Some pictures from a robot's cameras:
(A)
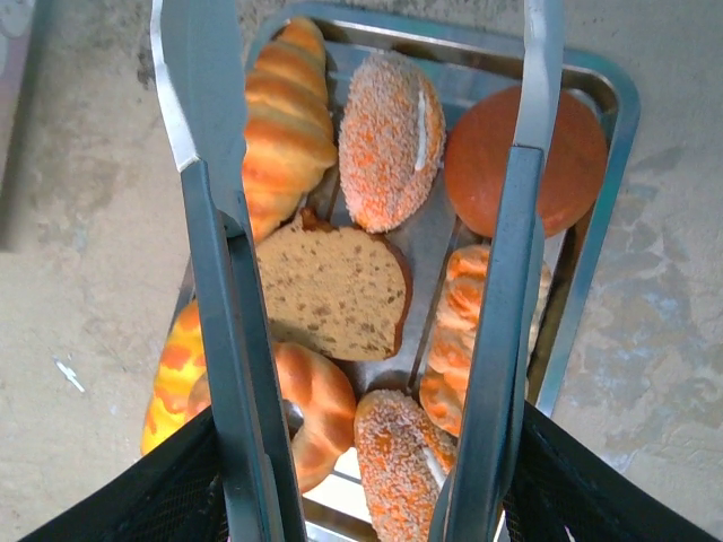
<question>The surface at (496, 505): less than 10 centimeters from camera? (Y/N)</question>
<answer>Y</answer>
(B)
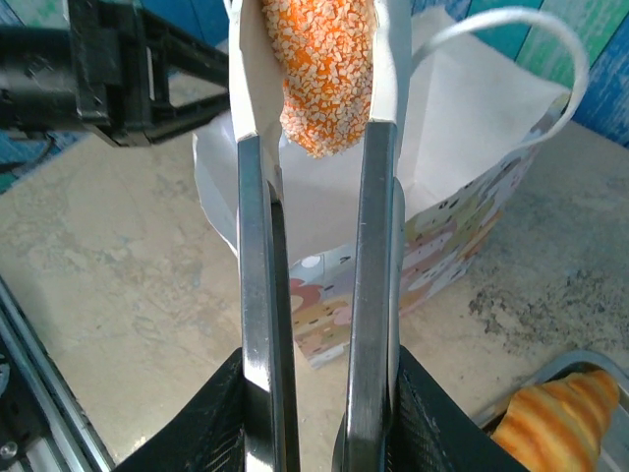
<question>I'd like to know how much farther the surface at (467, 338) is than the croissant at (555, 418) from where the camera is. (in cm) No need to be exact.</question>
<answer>9 centimeters</answer>
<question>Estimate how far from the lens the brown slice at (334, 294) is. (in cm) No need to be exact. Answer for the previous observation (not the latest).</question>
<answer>28 centimeters</answer>
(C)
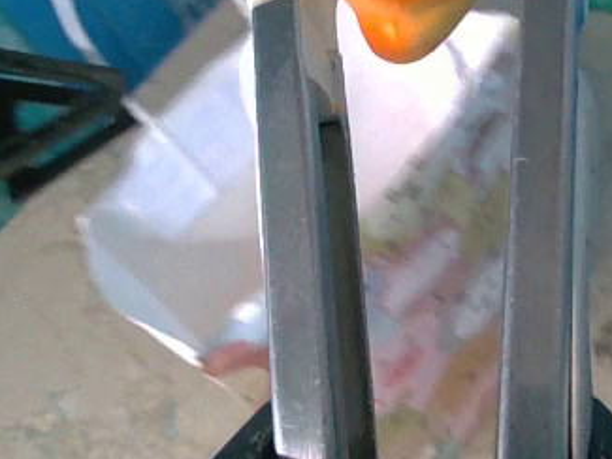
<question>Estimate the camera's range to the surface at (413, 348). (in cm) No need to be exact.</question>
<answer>37 centimeters</answer>
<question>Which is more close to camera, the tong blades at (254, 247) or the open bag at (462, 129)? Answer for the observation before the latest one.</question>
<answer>the tong blades</answer>
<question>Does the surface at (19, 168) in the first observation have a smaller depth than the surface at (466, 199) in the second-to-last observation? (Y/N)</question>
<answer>N</answer>
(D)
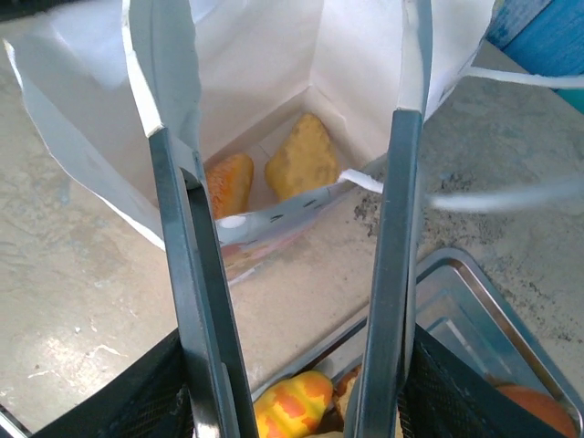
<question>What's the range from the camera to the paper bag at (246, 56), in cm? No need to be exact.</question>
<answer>28 centimeters</answer>
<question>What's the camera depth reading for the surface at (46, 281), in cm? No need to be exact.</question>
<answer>37 centimeters</answer>
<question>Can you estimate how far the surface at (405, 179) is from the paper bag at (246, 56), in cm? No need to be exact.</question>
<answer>24 centimeters</answer>
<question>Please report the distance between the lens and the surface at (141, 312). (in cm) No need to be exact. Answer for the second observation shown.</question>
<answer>46 centimeters</answer>
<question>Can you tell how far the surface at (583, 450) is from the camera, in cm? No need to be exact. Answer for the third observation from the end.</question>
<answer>32 centimeters</answer>
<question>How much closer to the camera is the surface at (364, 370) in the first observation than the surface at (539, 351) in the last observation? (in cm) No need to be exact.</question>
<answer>11 centimeters</answer>
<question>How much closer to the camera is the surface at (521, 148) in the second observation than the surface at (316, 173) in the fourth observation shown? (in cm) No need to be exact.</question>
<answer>17 centimeters</answer>
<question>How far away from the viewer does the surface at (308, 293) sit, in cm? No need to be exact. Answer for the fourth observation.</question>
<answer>39 centimeters</answer>
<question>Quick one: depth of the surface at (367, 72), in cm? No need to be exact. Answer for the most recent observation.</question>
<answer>31 centimeters</answer>
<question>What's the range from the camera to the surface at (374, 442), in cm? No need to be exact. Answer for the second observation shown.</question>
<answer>7 centimeters</answer>
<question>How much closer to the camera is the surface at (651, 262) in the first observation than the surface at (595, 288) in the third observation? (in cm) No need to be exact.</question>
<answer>25 centimeters</answer>
